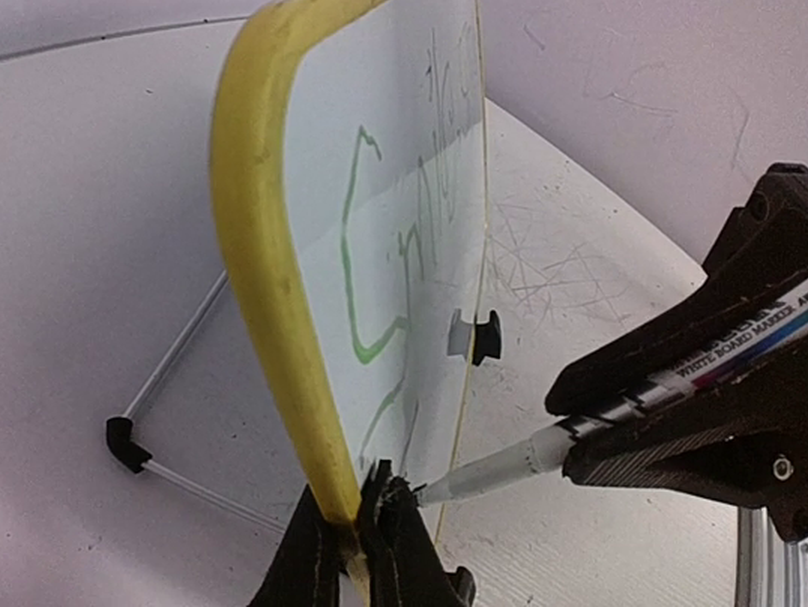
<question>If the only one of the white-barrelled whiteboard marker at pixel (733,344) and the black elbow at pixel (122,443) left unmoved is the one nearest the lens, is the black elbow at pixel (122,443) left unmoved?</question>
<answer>No.</answer>
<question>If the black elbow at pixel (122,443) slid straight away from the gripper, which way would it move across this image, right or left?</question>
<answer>Left.</answer>
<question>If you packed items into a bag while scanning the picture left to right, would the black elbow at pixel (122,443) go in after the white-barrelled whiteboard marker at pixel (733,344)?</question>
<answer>No.</answer>
